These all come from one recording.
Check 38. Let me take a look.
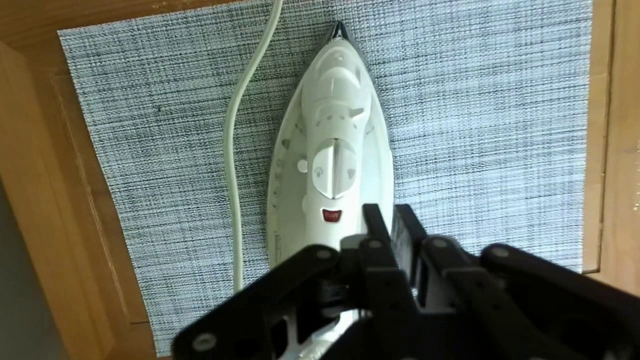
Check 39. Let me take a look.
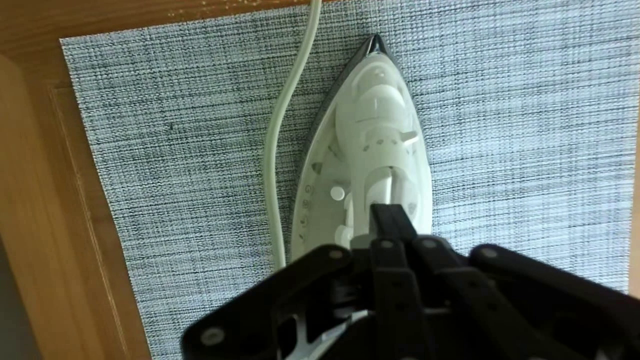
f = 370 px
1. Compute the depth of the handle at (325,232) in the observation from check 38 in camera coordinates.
Roughly 222 mm.
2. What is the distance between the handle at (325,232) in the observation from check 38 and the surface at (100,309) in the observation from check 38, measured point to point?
Roughly 313 mm.
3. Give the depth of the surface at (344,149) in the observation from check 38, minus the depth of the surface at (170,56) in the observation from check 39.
-76 mm.
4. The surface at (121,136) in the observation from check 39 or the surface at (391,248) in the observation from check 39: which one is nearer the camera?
The surface at (391,248) in the observation from check 39.
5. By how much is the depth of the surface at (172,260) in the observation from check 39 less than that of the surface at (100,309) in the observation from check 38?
64 mm.
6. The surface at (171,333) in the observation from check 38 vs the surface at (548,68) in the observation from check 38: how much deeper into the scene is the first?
Roughly 79 mm.
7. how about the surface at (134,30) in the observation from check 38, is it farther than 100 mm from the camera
Yes.
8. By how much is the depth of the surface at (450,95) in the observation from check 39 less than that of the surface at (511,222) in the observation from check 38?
58 mm.
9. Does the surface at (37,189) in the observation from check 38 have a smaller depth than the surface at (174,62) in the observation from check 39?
No.
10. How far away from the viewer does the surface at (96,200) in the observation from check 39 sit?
Roughly 317 mm.
